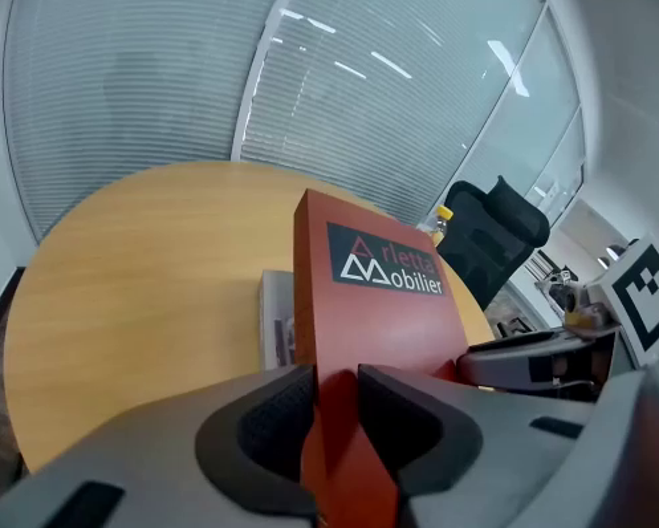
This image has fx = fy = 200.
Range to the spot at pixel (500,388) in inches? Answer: I'd say 4.3 inches.
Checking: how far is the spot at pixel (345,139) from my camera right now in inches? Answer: It's 28.9 inches away.
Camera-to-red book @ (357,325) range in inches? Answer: Roughly 4.7 inches.
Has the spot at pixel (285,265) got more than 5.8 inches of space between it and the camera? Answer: Yes.
